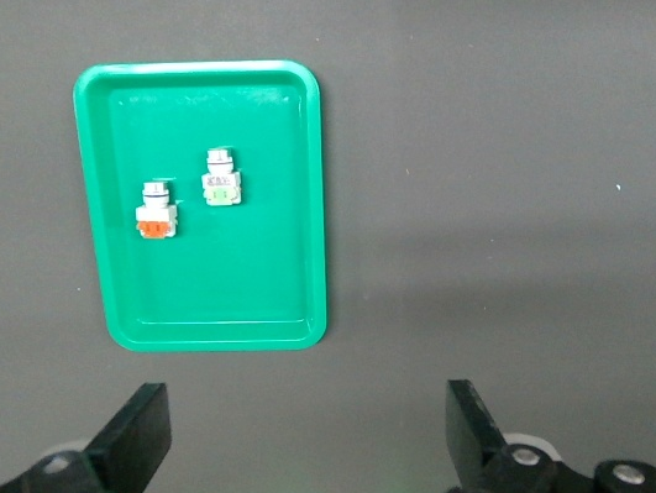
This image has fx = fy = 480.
Operator: From the spot at pixel [32, 456], how far is the spot at pixel [184, 45] in cm? Number only.
Robot: 59
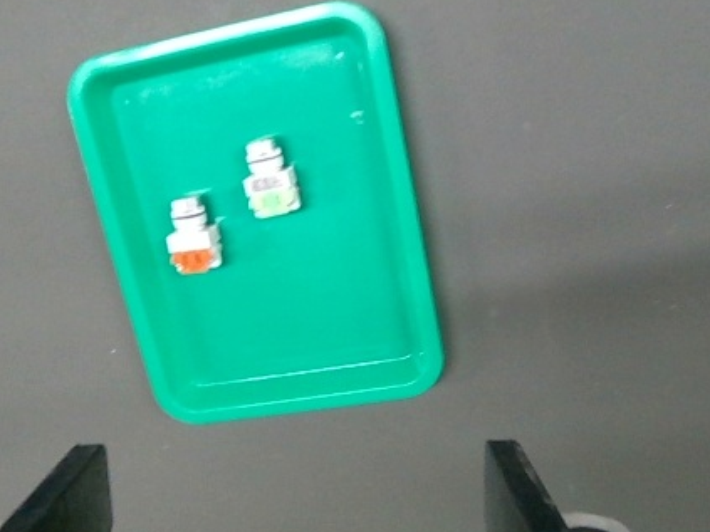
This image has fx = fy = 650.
Operator: From the spot at pixel [217, 314], how far is the spot at pixel [532, 56] in cm? Number only.
Robot: 35
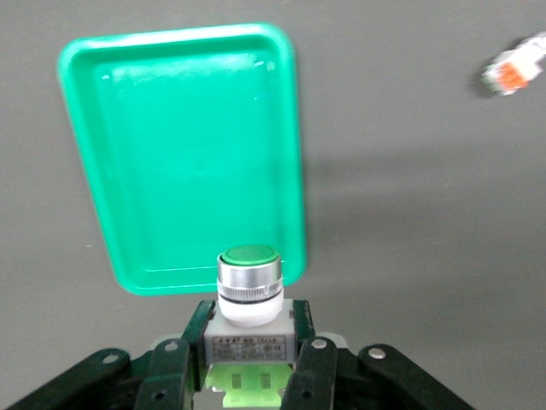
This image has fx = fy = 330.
Operator: From the spot at pixel [212, 47], how far is the spot at pixel [268, 132] in cm? Number only.
Robot: 12
